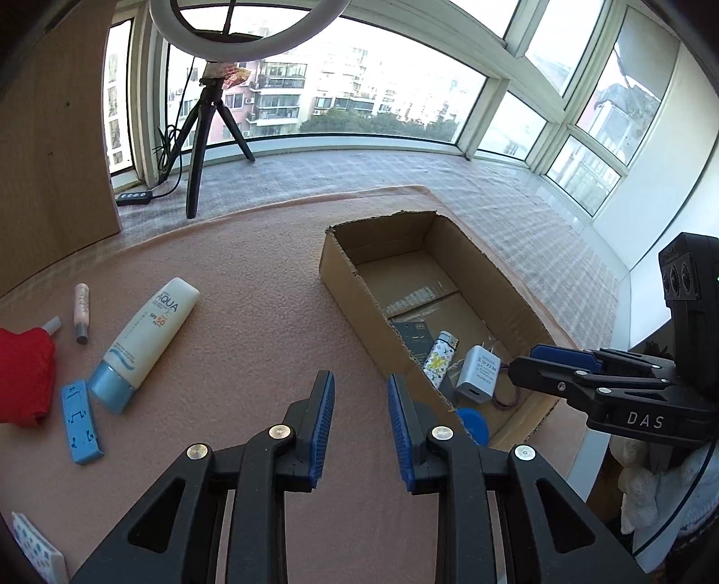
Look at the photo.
The segment joining the surface at (215, 423) and the surface at (478, 438) has a length of 21 cm.
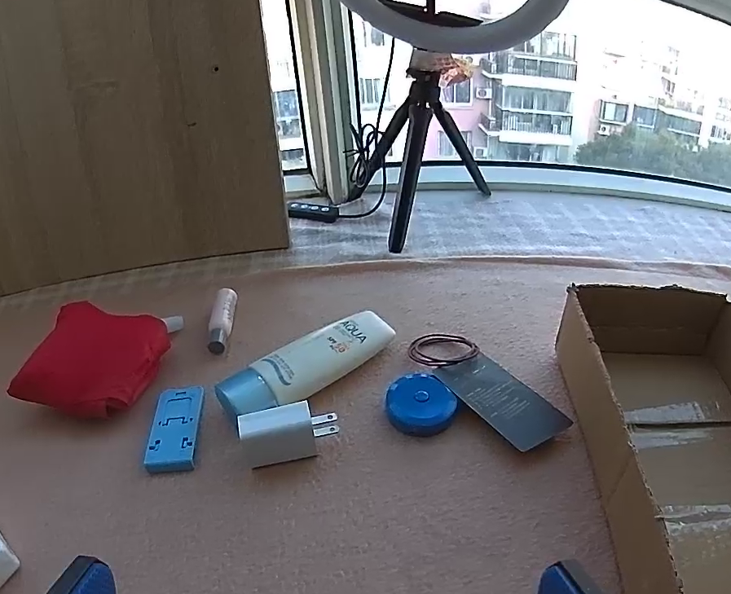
The segment joining the surface at (475, 539) and the surface at (142, 489) has a length of 21 cm.
